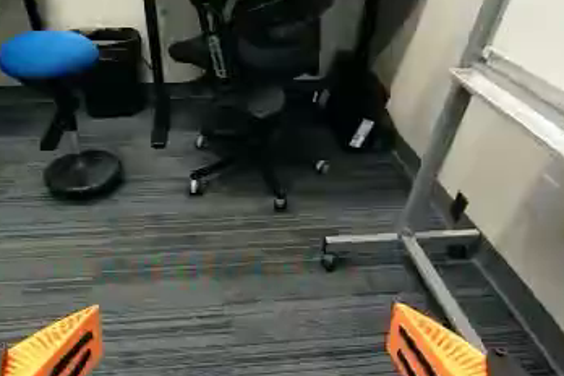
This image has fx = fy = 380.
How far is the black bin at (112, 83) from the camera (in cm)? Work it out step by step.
Actual span ≈ 46.0 cm
Edges: (112, 28), (112, 117)
Span in pixels = 117 − 28 = 89 px
Distance = focal length × actual span ÷ span in pixels = 380 × 46.0 ÷ 89 = 196.4 cm
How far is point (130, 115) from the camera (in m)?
2.188
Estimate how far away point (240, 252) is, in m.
1.386
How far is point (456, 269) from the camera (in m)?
1.322
